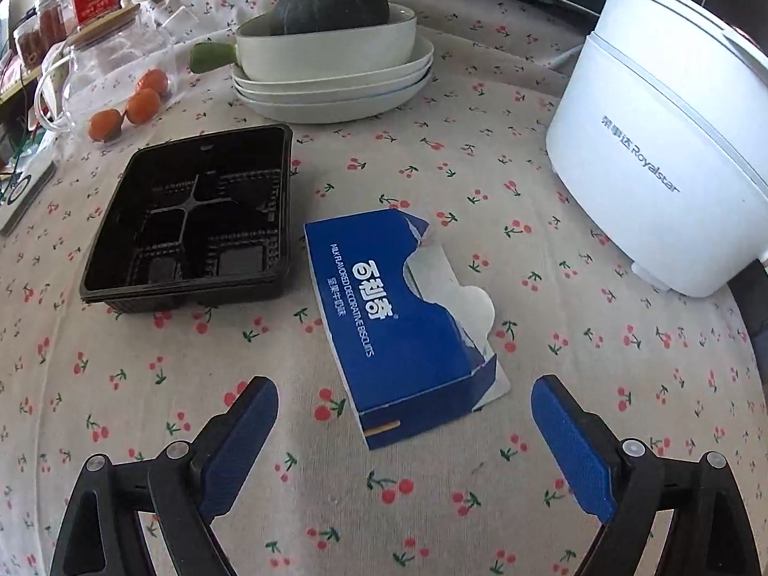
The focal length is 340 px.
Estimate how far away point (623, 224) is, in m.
0.181
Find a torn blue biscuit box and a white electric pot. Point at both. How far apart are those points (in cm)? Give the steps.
Torn blue biscuit box: at (392, 318), depth: about 12.8 cm
White electric pot: at (675, 150), depth: about 12.8 cm
Difference in the image plane: about 17.7 cm
Depth difference = 12.8 - 12.8 = 0.0 cm
Total distance = sqrt(difference in the image plane^2 + depth difference^2) = sqrt(17.7^2 + 0.0^2) = 17.7 cm
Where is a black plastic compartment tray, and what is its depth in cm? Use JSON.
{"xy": [186, 225], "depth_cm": 14.0}
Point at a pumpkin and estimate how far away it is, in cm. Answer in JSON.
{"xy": [331, 5], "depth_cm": 16.9}
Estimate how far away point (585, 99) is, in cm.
17.4
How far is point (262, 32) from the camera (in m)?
0.203
